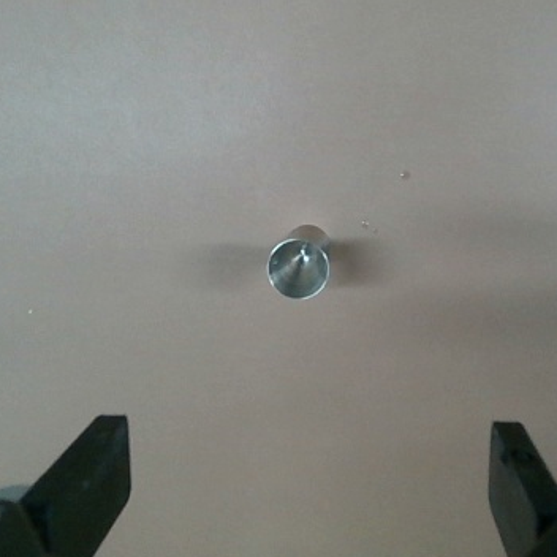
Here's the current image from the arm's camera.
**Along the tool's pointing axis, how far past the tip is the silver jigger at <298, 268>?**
34.9 centimetres

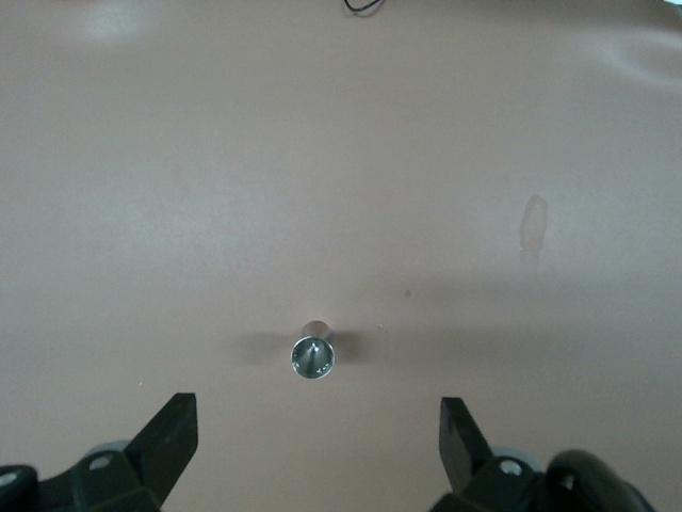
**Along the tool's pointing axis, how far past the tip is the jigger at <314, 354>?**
30.1 centimetres

